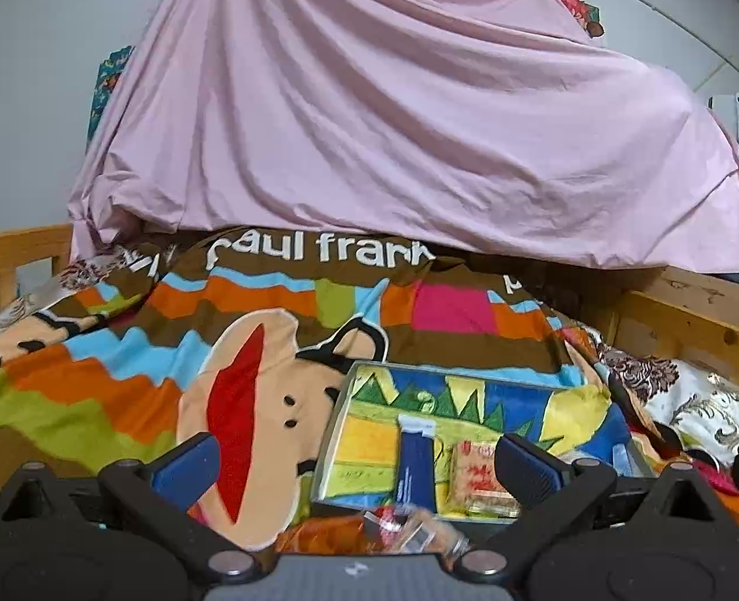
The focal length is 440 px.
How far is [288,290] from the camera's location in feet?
1.981

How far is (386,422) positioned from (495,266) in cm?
44.3

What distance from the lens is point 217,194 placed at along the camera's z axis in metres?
0.795

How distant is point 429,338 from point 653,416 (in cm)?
35.4

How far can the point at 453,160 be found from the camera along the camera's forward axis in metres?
0.755

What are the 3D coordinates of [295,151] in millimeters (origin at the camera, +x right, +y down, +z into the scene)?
(-142, -292, 801)

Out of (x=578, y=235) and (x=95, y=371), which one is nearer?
(x=95, y=371)

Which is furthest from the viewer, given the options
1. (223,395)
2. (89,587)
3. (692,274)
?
(692,274)

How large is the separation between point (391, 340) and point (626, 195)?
542 mm

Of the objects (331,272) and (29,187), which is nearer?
(331,272)

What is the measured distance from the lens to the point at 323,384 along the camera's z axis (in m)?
0.498

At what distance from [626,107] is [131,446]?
954mm

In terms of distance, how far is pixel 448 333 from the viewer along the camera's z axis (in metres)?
0.622

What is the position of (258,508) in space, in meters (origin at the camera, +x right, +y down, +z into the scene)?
(-0.092, 0.172, 0.321)

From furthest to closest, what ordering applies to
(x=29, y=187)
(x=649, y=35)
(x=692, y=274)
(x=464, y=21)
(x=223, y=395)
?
(x=649, y=35) > (x=29, y=187) > (x=464, y=21) > (x=692, y=274) > (x=223, y=395)

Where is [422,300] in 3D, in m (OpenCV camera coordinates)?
(0.080, -0.001, 0.649)

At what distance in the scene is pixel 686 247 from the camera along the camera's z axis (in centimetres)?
67.6

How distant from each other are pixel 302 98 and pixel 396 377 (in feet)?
1.989

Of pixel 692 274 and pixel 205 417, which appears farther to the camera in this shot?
pixel 692 274

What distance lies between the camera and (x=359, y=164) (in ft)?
2.567

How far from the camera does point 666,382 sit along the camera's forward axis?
0.527 m

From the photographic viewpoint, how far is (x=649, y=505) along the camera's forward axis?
2.55 inches

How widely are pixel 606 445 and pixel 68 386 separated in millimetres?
585
